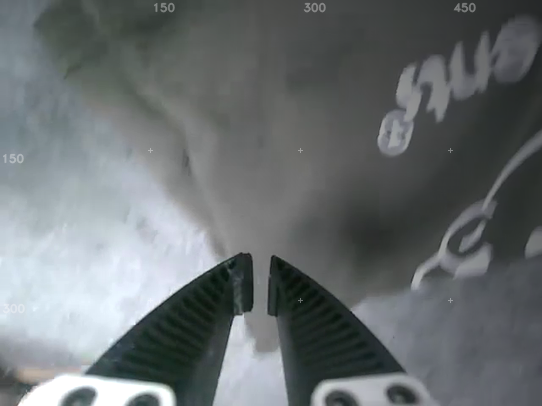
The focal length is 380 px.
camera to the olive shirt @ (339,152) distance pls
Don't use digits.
Seventeen centimetres.
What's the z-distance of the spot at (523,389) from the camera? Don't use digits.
Twenty-four centimetres.
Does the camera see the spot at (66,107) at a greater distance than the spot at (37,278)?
No.
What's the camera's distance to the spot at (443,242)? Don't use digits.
Nineteen centimetres.
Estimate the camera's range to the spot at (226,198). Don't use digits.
Eighteen centimetres.
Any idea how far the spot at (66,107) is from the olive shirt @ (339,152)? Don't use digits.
Twelve centimetres.
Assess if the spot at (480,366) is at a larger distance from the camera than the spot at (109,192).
Yes.
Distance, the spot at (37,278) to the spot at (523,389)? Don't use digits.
Twenty-nine centimetres.
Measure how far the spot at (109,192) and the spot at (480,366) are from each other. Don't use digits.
Twenty-three centimetres.
